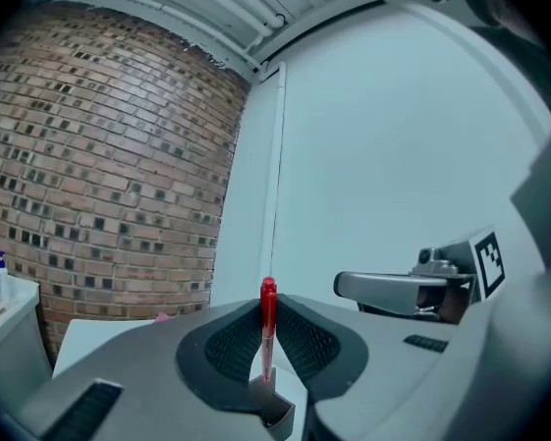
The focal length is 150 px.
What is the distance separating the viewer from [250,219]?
655 mm

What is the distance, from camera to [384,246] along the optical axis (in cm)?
32.3

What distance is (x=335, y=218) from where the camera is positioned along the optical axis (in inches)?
16.63

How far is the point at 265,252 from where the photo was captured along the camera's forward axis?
0.514 meters

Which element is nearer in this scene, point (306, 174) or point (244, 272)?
point (306, 174)

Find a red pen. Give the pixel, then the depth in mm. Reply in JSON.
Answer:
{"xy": [269, 323], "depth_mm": 95}

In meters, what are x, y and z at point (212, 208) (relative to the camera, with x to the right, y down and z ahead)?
(-0.361, -0.070, 0.808)

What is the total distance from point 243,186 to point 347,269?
24.47 inches

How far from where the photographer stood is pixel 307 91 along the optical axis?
61.8cm

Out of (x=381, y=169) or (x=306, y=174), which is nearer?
(x=381, y=169)

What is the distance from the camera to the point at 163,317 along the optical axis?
47.0cm

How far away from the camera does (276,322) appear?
0.314 feet

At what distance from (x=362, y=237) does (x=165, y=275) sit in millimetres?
817

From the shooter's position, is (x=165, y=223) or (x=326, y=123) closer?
(x=326, y=123)

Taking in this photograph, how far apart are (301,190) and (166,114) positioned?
83.4 cm

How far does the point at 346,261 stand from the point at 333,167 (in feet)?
0.977

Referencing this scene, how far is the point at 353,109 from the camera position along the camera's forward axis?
44.9cm

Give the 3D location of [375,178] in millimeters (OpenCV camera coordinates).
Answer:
(281, -120, 369)

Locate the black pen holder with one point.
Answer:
[281,415]
